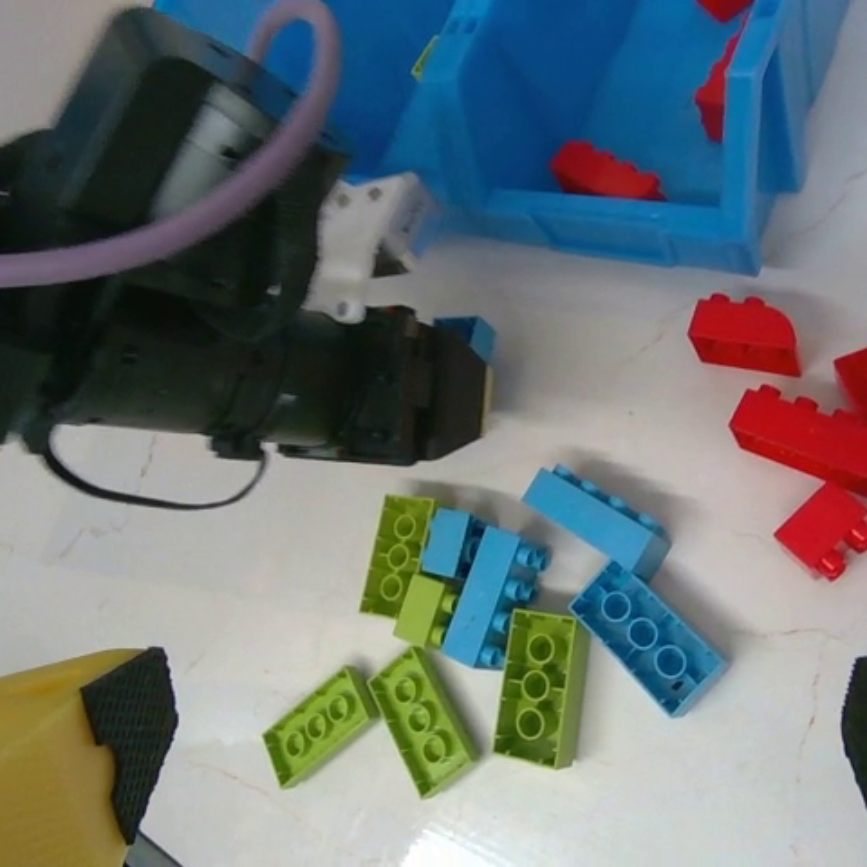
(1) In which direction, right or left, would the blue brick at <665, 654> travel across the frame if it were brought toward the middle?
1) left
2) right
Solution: 1
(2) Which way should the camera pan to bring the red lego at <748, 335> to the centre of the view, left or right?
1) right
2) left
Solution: 1
